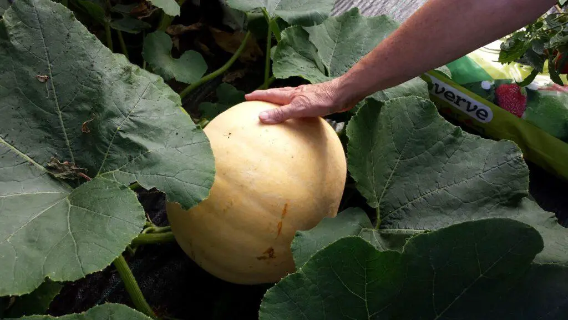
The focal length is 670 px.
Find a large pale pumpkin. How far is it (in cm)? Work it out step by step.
Pixel: (260, 193)
Opposite edges: (209, 272), (313, 118)
Span in pixels = sqrt((313 - 209)^2 + (272 - 118)^2) = 186 px
Actual span: about 27.5 cm
Distance from the camera = focal length * actual span / span in pixels = 670 * 27.5 / 186 = 99.1 cm
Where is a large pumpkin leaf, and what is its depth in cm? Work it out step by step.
Pixel: (337, 50)
Opposite edges: (278, 45), (426, 84)
Span in pixels = sqrt((426 - 278)^2 + (84 - 45)^2) = 153 px
Actual span: about 27.0 cm
Distance from the camera = focal length * actual span / span in pixels = 670 * 27.0 / 153 = 118.2 cm
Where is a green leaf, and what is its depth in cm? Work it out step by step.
Pixel: (419, 277)
Opposite edges: (266, 293), (564, 268)
Span in pixels = sqrt((564 - 266)^2 + (293 - 268)^2) = 299 px
Actual span: about 36.5 cm
Distance from the camera = focal length * actual span / span in pixels = 670 * 36.5 / 299 = 81.8 cm
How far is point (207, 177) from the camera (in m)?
0.902
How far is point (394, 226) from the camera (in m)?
1.006
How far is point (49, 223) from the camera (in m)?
0.846
